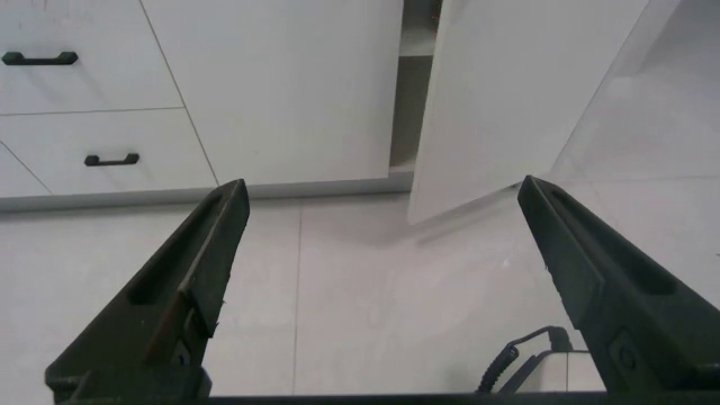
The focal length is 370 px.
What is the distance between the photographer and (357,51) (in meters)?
0.634

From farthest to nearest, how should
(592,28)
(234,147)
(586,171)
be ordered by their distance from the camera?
(586,171)
(234,147)
(592,28)

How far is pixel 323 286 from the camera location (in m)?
0.817

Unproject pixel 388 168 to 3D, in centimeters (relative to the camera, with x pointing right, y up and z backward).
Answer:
(7.1, 9.0, -86.0)

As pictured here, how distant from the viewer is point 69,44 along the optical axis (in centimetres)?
59.2

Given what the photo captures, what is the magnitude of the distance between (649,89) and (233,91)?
1.467 meters

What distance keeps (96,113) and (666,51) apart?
6.572ft

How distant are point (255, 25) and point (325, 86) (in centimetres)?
15.3

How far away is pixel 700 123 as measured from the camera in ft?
4.033

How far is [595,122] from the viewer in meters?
1.203

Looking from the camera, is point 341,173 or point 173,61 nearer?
point 173,61

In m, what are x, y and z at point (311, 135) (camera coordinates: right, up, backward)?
(-0.095, 0.146, -0.765)

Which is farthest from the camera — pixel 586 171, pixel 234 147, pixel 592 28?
pixel 586 171

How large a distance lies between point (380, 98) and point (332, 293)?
16.30 inches

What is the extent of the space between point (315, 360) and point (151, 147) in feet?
1.762

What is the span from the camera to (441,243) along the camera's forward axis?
88.7 cm

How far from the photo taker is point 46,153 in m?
0.759

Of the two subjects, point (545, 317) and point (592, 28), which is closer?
point (592, 28)

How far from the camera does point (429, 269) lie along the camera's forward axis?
0.846 meters

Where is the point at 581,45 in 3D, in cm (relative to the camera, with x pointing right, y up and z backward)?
(38.6, 28.0, -64.1)

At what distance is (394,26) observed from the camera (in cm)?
61.0

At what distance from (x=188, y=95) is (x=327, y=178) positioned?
33.3 cm

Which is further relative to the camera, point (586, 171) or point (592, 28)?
point (586, 171)
